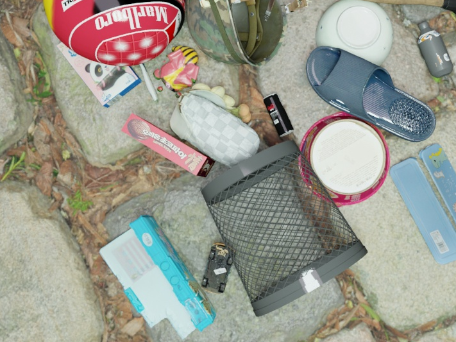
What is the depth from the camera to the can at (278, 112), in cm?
113.2
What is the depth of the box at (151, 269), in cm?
106.2
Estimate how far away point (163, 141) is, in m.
1.056
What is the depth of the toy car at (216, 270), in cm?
109.0
